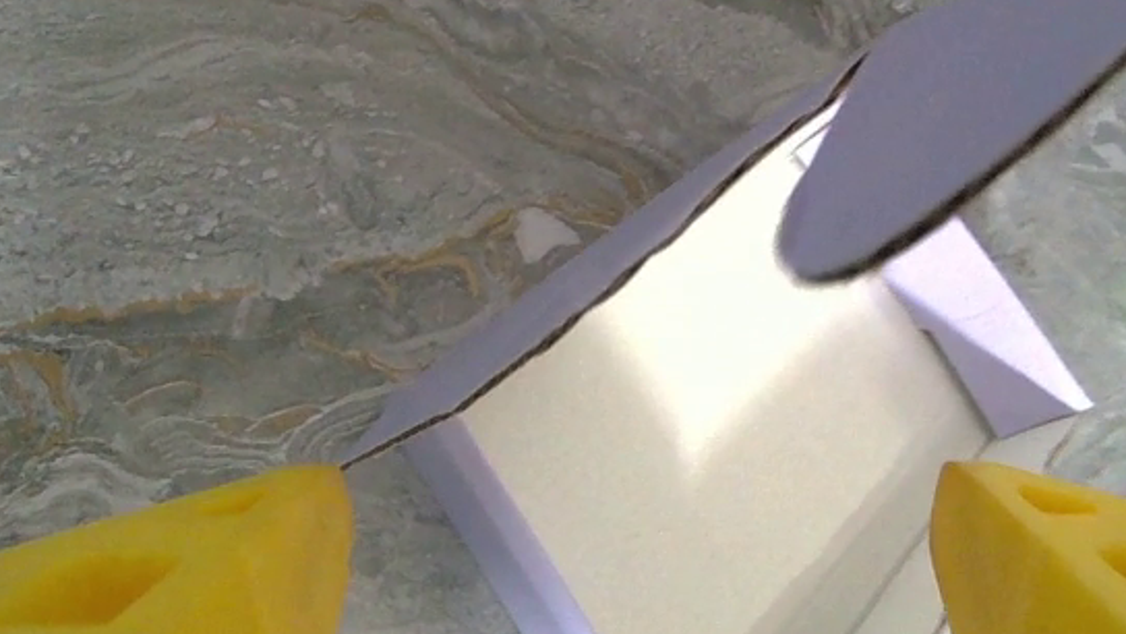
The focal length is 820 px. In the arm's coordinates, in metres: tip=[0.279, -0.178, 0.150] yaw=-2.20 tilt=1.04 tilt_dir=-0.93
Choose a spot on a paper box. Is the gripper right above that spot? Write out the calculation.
Paper box: at (684, 473)
Spot straight below the gripper: (388, 593)
Error right in the picture ≈ 0.085 m
Error up in the picture ≈ 0.037 m
Picture right, in the arm's axes = (cos(yaw), sin(yaw)) = (cos(-2.20), sin(-2.20)) = (-0.589, -0.808)
Picture up, in the arm's axes = (-sin(yaw), cos(yaw)) = (0.808, -0.589)
Move = error right · picture right + error up · picture up = 0.085 · (-0.589, -0.808) + 0.037 · (0.808, -0.589) = (-0.020, -0.090) m
Goal = tip + move = (0.279, -0.178) + (-0.020, -0.090) = (0.259, -0.268) m
Distance to move = √((-0.020)² + (-0.090)²) = 0.092 m
Lined up (within 0.02 m)? 0.092 ≥ 0.02, so no
